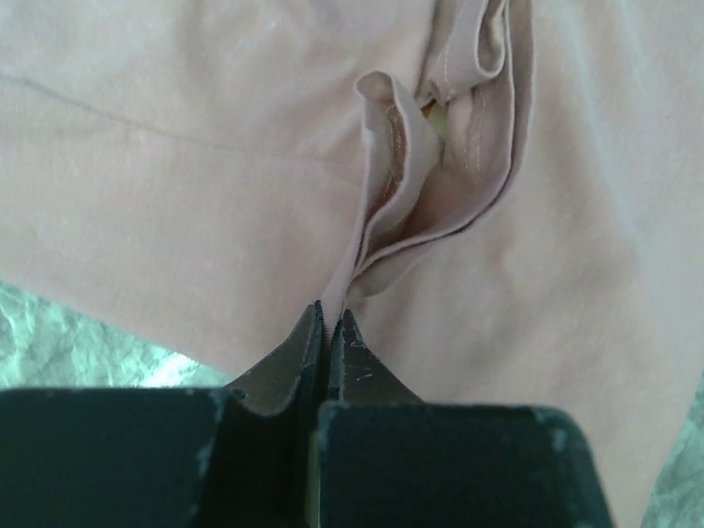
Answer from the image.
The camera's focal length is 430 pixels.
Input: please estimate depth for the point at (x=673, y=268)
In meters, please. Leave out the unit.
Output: 0.204
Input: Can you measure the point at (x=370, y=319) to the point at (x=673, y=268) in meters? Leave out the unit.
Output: 0.149
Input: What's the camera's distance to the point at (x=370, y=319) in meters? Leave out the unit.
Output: 0.184
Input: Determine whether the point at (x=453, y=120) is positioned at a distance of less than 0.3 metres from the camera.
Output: Yes.
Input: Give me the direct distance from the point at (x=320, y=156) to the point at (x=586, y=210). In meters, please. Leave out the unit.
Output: 0.124
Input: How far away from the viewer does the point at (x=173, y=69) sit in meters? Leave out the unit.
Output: 0.196
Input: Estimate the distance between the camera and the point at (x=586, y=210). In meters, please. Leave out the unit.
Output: 0.194
